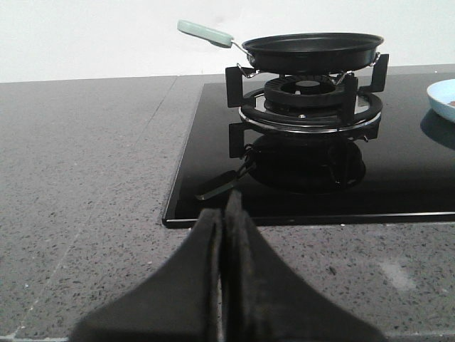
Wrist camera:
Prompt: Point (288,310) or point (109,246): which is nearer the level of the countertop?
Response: Point (109,246)

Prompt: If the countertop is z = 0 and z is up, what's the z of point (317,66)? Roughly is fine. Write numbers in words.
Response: Three inches

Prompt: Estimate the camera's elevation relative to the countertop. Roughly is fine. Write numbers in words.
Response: Six inches

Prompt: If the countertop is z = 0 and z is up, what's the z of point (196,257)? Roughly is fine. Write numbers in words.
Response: Four inches

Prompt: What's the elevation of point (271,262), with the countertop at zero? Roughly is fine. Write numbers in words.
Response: Four inches

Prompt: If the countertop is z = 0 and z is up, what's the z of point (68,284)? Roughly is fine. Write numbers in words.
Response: Zero inches

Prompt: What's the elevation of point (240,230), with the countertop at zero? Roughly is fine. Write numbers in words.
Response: Four inches

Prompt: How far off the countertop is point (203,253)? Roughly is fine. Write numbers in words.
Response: Four inches

